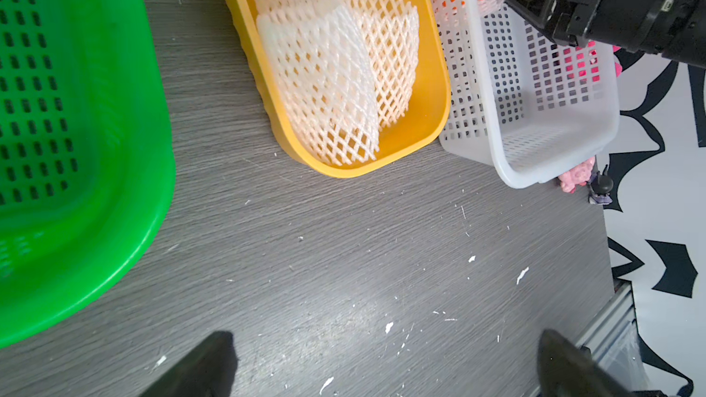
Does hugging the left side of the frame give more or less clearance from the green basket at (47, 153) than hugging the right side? Less
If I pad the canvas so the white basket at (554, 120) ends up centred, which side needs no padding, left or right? Left
